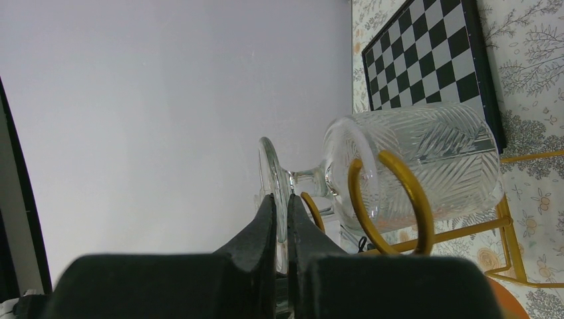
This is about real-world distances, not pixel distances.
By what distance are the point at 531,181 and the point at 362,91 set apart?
1.588 ft

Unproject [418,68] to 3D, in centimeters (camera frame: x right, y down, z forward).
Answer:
(24.4, -17.4, 52.4)

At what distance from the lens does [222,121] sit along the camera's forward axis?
868 mm

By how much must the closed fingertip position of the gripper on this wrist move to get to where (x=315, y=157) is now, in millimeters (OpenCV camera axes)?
(102, -35, 802)

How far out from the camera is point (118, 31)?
2.519 ft

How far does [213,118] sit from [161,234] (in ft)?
1.30

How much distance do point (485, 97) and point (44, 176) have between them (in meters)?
1.04

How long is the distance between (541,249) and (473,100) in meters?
0.21

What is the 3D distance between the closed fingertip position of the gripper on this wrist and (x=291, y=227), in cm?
5.2

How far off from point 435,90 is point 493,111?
11.6 cm

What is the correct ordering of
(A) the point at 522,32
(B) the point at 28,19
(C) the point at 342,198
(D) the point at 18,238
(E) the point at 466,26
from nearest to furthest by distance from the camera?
(C) the point at 342,198
(A) the point at 522,32
(E) the point at 466,26
(B) the point at 28,19
(D) the point at 18,238

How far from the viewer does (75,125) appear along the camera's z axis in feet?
2.59

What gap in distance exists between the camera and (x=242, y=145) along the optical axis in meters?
0.89

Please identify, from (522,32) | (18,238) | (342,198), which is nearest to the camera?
(342,198)

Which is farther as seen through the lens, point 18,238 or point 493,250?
point 18,238

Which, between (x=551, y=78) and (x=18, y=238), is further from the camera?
(x=18, y=238)

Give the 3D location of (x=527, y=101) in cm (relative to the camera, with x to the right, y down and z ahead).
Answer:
(30.8, -7.8, 36.1)

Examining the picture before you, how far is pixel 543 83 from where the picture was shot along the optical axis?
341mm

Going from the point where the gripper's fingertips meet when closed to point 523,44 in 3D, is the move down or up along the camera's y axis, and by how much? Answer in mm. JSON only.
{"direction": "up", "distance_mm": 169}

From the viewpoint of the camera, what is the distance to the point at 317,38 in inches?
34.65

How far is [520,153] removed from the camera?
37.4 centimetres

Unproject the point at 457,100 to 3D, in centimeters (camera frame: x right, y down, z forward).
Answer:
(26.7, -9.7, 44.1)

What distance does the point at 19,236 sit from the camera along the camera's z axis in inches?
82.17

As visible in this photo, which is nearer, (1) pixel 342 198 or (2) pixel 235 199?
(1) pixel 342 198

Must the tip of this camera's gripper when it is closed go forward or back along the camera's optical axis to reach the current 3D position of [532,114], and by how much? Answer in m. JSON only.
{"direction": "forward", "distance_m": 0.206}

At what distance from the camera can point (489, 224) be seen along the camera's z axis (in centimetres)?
39.6

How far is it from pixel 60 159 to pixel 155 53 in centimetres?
39.9
